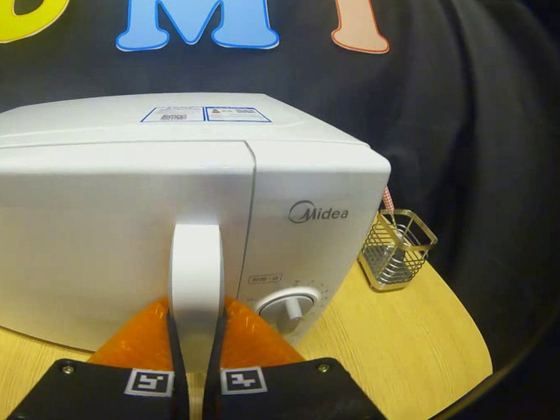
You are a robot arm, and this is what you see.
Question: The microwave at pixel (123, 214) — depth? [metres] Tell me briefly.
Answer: It's roughly 0.100 m from the lens.

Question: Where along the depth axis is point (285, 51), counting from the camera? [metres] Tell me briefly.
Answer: Maybe 0.471 m.

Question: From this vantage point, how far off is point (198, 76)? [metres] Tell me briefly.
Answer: That's 0.450 m.

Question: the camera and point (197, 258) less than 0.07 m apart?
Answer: no

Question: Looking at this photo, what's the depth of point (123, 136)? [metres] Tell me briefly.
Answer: Somewhere near 0.107 m.

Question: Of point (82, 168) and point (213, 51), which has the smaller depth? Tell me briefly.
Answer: Point (82, 168) is closer.

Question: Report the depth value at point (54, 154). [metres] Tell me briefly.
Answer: Point (54, 154) sits about 0.083 m away.

